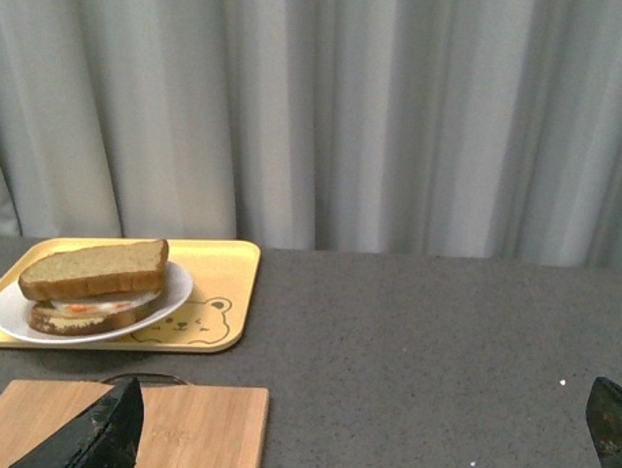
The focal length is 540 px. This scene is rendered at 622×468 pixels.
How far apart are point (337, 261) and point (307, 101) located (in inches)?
8.32

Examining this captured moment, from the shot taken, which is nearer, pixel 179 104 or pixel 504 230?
pixel 179 104

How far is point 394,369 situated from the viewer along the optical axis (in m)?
0.527

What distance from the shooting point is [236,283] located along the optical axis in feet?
2.192

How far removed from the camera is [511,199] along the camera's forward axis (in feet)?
2.376

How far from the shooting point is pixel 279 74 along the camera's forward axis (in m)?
0.654

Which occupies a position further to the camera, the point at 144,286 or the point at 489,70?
the point at 489,70

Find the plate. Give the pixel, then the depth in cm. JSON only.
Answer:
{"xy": [174, 293], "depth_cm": 57.3}

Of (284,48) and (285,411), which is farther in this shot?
(284,48)

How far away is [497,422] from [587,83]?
0.418 meters

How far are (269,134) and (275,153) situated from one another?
0.025 meters

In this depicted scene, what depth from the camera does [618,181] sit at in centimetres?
70.0

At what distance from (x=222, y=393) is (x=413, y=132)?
412 millimetres

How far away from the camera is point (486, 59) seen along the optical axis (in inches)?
25.10

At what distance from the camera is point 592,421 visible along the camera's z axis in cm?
9.7

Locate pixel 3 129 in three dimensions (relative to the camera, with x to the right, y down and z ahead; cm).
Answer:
(-40.3, -13.6, 71.1)

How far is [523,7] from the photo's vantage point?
1.958ft

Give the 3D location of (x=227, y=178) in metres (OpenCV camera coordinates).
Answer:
(-0.113, -0.074, 0.741)
